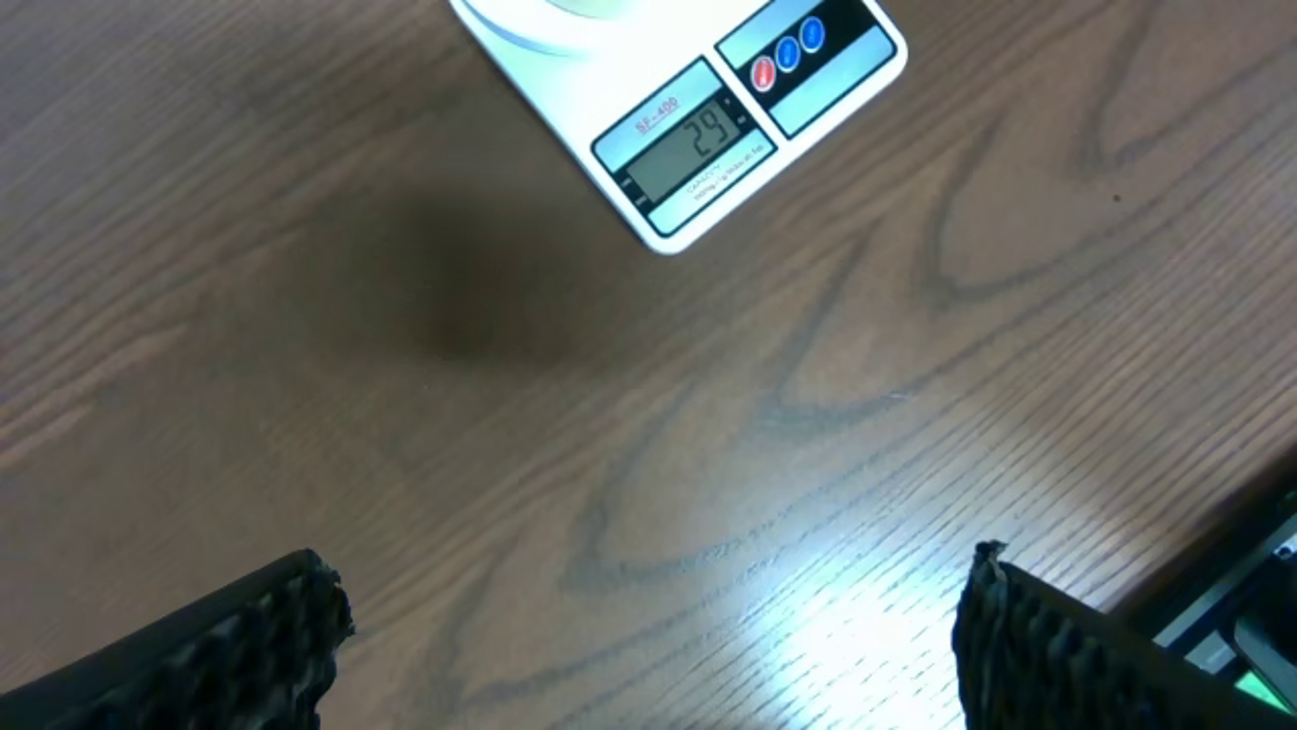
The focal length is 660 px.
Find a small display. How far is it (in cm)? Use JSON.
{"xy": [704, 132], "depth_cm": 29.8}
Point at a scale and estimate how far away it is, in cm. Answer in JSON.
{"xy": [685, 92], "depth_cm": 29.8}
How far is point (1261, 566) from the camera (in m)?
0.271
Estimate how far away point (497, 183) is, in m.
0.320
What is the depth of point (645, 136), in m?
0.298
